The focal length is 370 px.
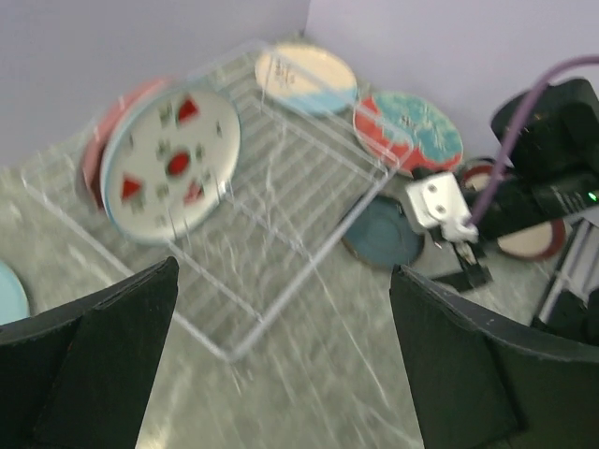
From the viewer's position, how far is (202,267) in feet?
1.623

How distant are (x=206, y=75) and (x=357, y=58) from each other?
0.334 meters

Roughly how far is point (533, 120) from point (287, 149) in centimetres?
40.6

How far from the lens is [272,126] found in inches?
25.91

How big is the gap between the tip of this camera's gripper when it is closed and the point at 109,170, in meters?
0.299

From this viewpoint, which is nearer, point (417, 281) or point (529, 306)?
point (417, 281)

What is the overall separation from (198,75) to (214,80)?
3.2 centimetres

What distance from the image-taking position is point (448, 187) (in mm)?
318

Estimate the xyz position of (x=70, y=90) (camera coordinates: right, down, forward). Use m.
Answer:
(-0.327, -0.197, 0.521)

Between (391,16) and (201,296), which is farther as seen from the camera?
(391,16)

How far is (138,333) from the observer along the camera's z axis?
113 millimetres

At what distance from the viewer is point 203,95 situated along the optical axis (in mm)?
426

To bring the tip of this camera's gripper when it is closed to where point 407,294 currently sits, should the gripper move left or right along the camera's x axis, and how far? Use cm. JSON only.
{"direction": "right", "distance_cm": 4.3}

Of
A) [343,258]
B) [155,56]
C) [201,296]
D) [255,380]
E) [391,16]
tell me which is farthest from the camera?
[391,16]

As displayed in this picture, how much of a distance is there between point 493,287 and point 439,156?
25.7 centimetres

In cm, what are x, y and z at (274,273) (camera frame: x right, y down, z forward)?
(-3.3, 6.5, 51.0)

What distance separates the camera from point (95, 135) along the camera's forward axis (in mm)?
367

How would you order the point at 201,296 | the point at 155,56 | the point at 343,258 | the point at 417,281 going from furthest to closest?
the point at 155,56 → the point at 343,258 → the point at 201,296 → the point at 417,281

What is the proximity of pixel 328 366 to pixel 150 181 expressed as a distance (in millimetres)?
313

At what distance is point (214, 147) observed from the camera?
489mm

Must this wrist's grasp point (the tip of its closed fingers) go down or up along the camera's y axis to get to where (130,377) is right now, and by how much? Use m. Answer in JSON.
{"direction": "down", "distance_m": 0.027}

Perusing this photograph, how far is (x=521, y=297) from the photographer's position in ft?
1.867

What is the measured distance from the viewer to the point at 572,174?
314 mm

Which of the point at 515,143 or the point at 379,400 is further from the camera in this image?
the point at 379,400

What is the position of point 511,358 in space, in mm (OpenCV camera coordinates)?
(38, 23, 64)

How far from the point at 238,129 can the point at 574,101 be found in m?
0.365

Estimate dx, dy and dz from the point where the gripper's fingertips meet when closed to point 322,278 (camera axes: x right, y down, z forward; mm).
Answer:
(40, 55, 372)
